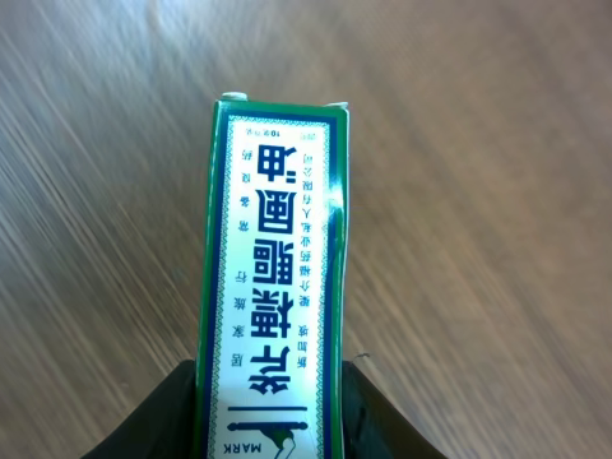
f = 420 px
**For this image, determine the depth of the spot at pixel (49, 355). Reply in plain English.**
In this image, the depth of the spot at pixel (49, 355) is roughly 0.128 meters.

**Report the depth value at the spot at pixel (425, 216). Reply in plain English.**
The range from the camera to the spot at pixel (425, 216) is 0.156 meters.

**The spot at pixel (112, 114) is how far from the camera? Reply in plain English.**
The distance from the camera to the spot at pixel (112, 114) is 0.137 meters.

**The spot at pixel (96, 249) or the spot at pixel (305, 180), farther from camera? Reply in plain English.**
Comparing how far the spot at pixel (96, 249) and the spot at pixel (305, 180) are from the camera, the farther is the spot at pixel (96, 249).

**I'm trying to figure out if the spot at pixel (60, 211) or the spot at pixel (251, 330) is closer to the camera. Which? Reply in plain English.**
When the spot at pixel (60, 211) and the spot at pixel (251, 330) are compared by distance to the camera, the closer is the spot at pixel (251, 330).

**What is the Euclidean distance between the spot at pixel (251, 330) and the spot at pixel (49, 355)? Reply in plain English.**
The segment joining the spot at pixel (251, 330) and the spot at pixel (49, 355) has a length of 0.090 meters.

